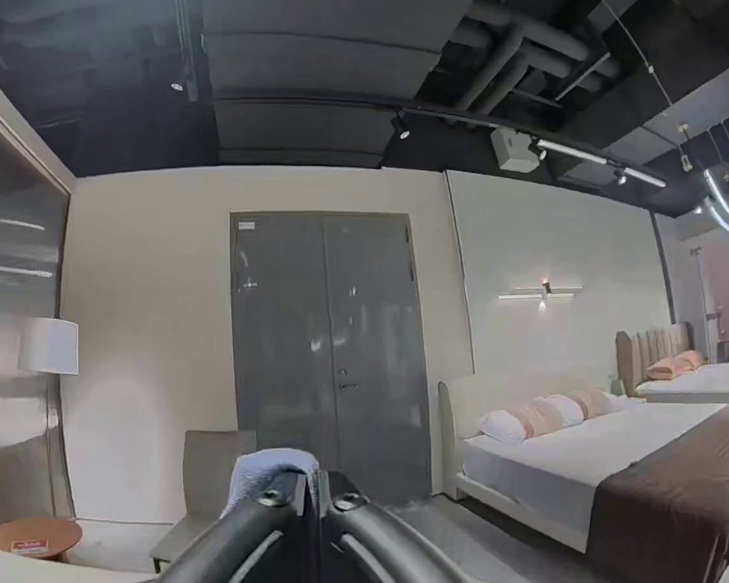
In this picture, how far from the camera is the spot at pixel <316, 294>? Roughly is fine. -> 2.7 m
please estimate depth for the spot at pixel <43, 378>
Roughly is fine. -> 1.8 m
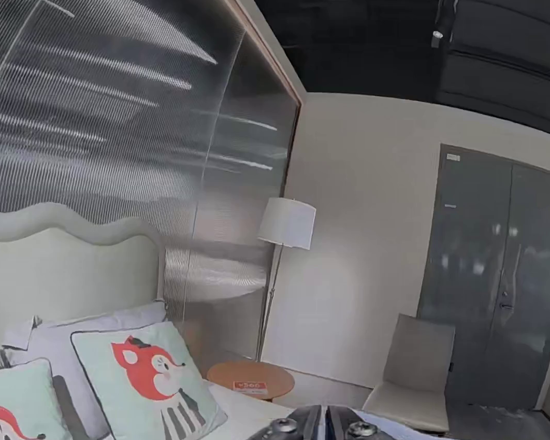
In this picture, how far from the camera is the spot at pixel <175, 292>? Roughly is fine. -> 1.5 m
please estimate depth for the spot at pixel <515, 279>
Roughly is fine. -> 2.0 m
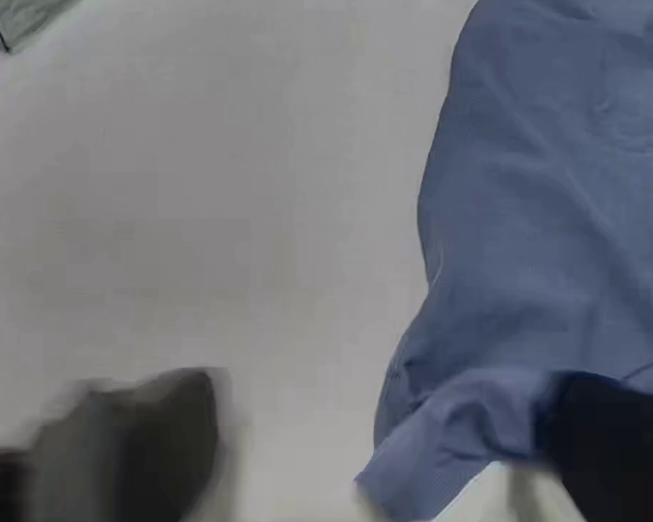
In this picture, how far from the camera is the spot at pixel <480, 111>? Roughly is fine. -> 0.2 m
please estimate depth for the spot at pixel <179, 137>
Roughly is fine. -> 0.2 m
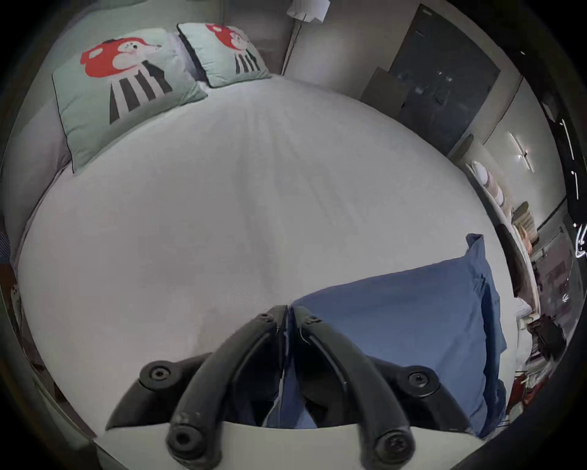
In this picture, how far from the camera is the spot at pixel <289, 134>? Roughly is fine. -> 0.3 m
please estimate depth for the spot at pixel <363, 266>
Roughly is fine. -> 0.2 m
